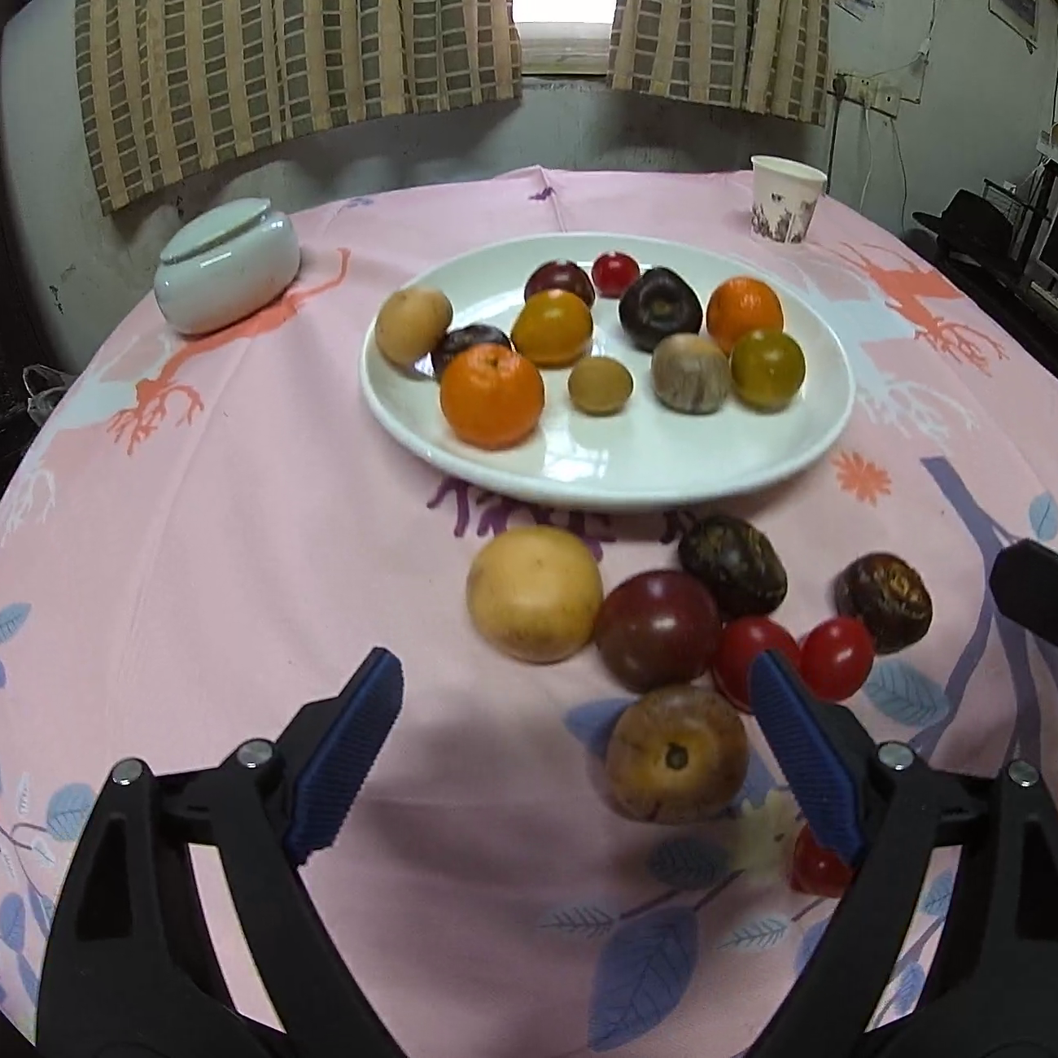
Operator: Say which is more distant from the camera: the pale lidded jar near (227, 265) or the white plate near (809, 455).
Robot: the pale lidded jar
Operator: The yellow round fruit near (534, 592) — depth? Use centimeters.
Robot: ~15.1 cm
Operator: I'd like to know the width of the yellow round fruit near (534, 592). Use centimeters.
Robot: ~4.3 cm
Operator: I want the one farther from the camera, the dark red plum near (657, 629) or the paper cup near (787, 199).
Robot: the paper cup
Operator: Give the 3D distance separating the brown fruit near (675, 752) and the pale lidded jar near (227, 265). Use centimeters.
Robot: ~42.1 cm
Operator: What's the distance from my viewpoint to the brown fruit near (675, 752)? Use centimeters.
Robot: ~12.0 cm
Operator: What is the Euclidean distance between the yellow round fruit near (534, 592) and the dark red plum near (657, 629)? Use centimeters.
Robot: ~3.9 cm
